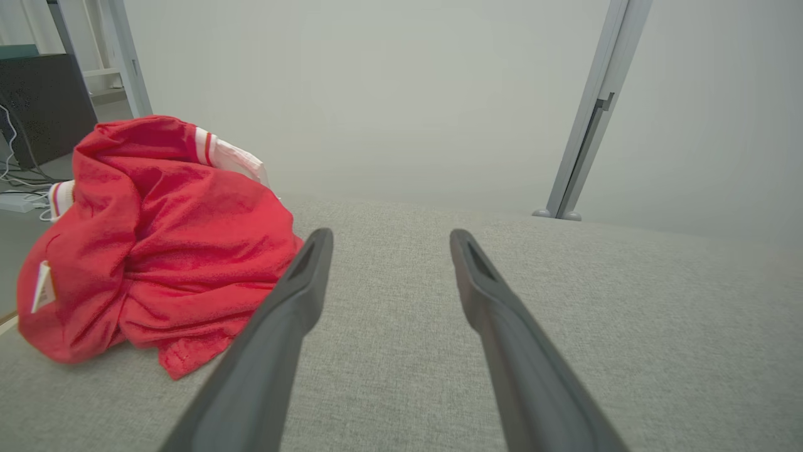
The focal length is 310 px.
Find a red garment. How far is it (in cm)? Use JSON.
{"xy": [171, 247], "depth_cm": 22.1}
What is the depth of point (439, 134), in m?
0.66
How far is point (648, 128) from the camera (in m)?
0.59
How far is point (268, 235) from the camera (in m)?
0.26
